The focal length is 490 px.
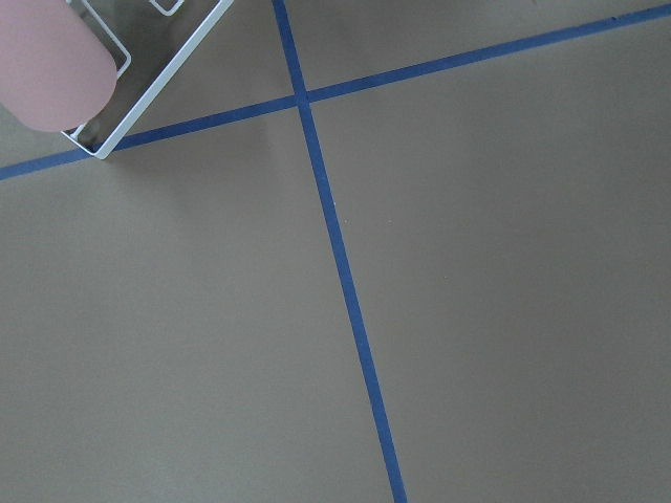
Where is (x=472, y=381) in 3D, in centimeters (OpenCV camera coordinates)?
(10.9, 10.2, 38.9)

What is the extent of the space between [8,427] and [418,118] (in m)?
0.416

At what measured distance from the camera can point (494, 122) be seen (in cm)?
39.8

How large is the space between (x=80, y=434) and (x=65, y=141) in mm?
238

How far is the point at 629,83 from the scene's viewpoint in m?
0.397

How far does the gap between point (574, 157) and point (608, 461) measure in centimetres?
24.4

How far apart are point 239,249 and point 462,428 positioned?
22.8cm

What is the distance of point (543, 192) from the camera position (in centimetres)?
39.5

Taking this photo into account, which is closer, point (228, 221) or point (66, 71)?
point (66, 71)

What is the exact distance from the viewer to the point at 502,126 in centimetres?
39.8

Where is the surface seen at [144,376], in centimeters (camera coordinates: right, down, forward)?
(-15.4, 9.8, 39.2)

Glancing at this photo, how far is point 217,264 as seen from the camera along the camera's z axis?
39.5cm

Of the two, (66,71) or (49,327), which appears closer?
(66,71)

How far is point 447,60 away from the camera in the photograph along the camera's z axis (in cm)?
40.0

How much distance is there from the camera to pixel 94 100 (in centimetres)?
32.8

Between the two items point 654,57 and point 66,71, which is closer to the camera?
point 66,71

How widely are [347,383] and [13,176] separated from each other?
0.321 meters

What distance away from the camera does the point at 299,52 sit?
0.402m

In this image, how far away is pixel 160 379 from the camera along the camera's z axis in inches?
15.42

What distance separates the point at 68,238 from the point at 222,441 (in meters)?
0.207

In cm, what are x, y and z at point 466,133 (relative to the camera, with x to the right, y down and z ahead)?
(10.6, -9.9, 39.8)
